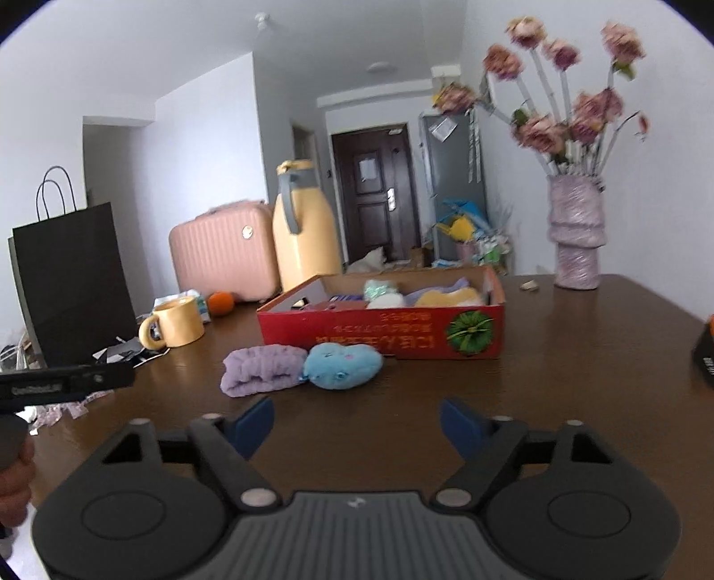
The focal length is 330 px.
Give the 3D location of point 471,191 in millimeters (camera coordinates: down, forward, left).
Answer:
(-1237, 2888, -1091)

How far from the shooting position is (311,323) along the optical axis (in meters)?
0.433

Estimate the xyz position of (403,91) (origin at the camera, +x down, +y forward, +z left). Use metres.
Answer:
(-3.156, 3.772, -0.630)

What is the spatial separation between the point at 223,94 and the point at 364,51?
1527 mm

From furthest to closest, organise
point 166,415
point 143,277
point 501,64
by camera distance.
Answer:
point 143,277 → point 501,64 → point 166,415

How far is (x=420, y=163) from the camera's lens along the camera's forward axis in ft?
14.371

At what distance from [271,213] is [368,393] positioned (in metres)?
0.558

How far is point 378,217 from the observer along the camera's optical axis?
15.870 feet

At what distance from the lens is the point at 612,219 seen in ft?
2.253

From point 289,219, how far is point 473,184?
2.784 metres

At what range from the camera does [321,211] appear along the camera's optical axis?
2.191ft

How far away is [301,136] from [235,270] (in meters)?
3.698

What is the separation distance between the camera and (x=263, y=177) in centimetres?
275.3

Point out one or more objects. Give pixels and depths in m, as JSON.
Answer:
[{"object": "box", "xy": [384, 333], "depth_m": 0.410}]

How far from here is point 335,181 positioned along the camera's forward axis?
4766 millimetres

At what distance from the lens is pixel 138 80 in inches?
82.22

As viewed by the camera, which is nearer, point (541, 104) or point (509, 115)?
point (541, 104)

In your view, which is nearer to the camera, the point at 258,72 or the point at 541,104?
the point at 541,104
